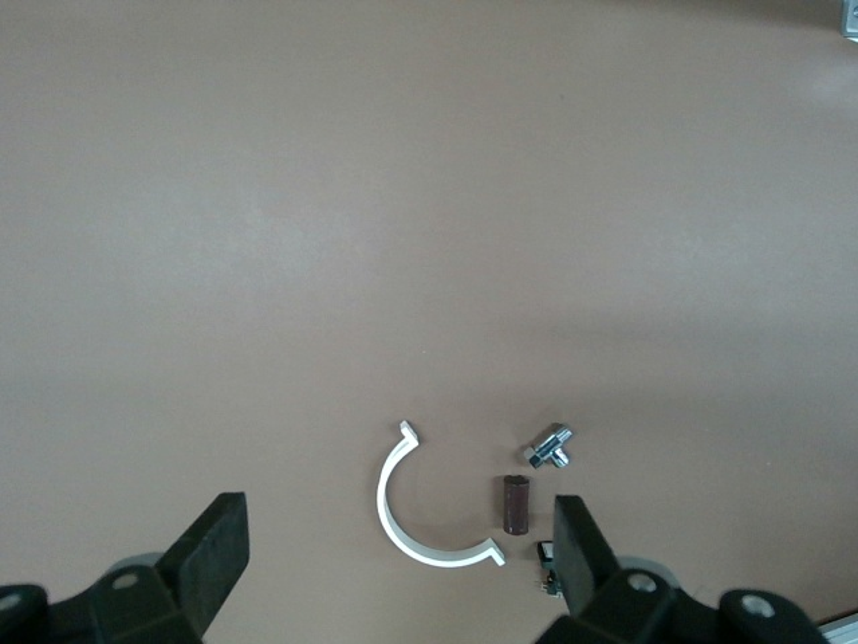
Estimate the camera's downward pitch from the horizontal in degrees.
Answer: 85°.
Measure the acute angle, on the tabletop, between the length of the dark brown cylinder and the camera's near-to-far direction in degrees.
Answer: 2°.
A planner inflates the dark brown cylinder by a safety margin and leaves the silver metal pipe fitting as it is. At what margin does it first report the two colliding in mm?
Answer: 15 millimetres.
